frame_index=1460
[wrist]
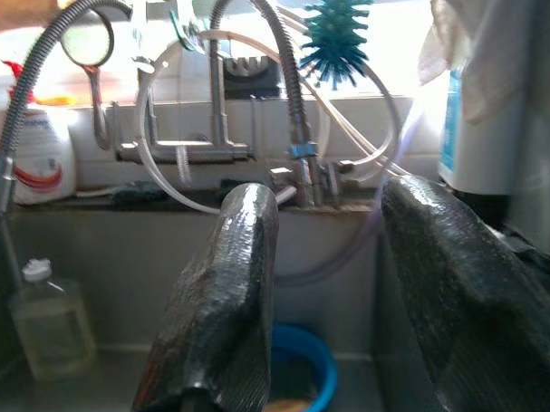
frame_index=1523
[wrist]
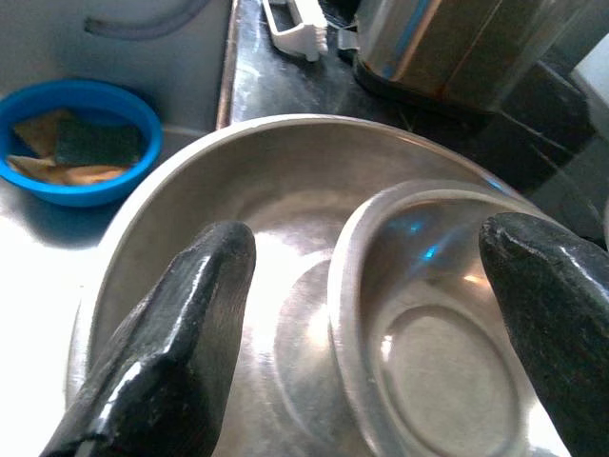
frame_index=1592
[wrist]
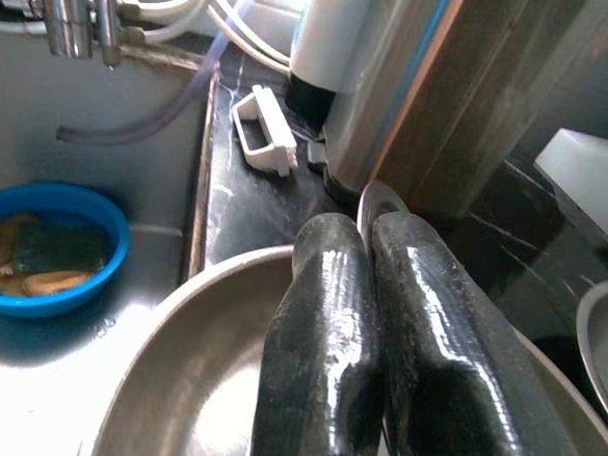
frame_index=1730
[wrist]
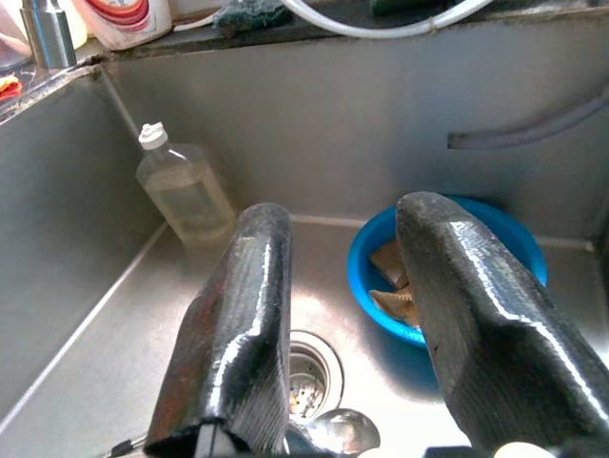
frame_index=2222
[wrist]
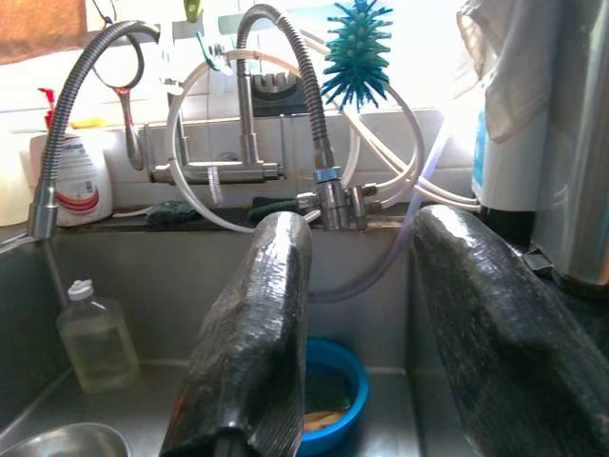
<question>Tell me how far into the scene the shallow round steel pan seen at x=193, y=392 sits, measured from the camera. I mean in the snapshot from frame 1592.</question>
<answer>15.2 centimeters</answer>
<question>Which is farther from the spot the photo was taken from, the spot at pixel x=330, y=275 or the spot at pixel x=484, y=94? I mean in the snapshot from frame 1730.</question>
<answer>the spot at pixel x=330, y=275</answer>
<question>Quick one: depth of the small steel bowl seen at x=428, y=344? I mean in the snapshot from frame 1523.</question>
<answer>14.9 centimeters</answer>
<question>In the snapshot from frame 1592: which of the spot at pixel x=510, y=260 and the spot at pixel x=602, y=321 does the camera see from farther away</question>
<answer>the spot at pixel x=510, y=260</answer>
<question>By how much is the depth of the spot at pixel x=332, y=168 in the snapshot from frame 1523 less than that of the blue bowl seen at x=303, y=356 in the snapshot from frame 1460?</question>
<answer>29.8 centimeters</answer>
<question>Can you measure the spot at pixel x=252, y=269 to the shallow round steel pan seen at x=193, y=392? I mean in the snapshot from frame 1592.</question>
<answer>5.2 centimeters</answer>
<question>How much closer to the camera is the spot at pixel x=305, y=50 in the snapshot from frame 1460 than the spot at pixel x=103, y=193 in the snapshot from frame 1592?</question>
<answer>16.4 centimeters</answer>
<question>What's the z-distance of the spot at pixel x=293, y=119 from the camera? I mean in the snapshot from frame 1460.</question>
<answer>29.5 centimeters</answer>
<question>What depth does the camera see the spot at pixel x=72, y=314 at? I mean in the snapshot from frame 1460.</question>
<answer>49.5 centimeters</answer>
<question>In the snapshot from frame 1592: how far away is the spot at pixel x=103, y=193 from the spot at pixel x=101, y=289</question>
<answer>11.9 centimeters</answer>
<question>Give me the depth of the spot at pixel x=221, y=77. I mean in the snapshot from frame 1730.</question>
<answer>38.3 centimeters</answer>
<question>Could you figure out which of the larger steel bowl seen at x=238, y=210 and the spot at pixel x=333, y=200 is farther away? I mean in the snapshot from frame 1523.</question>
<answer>the spot at pixel x=333, y=200</answer>
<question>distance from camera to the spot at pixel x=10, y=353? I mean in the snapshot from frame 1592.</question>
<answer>37.6 centimeters</answer>
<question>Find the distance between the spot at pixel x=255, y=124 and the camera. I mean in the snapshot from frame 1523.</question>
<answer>15.3 centimeters</answer>
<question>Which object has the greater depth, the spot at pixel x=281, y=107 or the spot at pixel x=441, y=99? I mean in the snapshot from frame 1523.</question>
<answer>the spot at pixel x=441, y=99</answer>
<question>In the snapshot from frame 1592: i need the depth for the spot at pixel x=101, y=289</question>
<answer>42.8 centimeters</answer>
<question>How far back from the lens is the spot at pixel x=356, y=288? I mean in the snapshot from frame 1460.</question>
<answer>48.0 centimeters</answer>
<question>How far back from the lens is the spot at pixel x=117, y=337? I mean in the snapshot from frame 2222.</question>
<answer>54.1 centimeters</answer>
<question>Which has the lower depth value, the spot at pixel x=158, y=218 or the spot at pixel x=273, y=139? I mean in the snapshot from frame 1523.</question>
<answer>the spot at pixel x=158, y=218</answer>
